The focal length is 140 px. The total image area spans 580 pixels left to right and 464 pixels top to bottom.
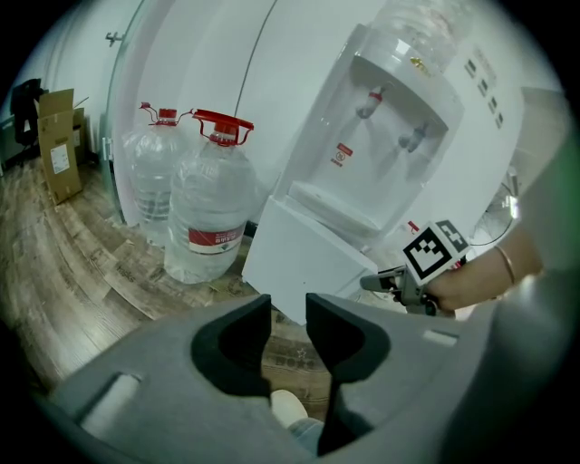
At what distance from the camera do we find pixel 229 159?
0.949ft

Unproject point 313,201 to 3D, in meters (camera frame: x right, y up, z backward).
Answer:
(0.048, 0.058, -0.282)

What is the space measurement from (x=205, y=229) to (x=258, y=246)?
160mm

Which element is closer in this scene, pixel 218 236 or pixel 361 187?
pixel 361 187

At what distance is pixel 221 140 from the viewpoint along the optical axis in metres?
0.285

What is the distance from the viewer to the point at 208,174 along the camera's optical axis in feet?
0.885

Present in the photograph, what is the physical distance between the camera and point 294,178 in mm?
283

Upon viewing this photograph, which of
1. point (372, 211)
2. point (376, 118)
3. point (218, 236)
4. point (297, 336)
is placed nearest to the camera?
point (376, 118)

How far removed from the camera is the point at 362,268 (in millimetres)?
259

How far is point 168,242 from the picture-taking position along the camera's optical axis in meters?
0.392

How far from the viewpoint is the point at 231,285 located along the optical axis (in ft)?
1.633

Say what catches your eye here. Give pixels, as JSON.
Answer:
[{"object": "wooden floor", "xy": [82, 264]}]

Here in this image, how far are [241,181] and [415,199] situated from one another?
43.7cm

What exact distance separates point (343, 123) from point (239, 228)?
0.403m

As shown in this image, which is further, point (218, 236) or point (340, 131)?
point (218, 236)

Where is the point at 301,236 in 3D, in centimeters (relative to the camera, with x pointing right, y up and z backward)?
(2.6, -1.6, -31.9)

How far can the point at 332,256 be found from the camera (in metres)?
0.292

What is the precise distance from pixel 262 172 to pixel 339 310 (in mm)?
568
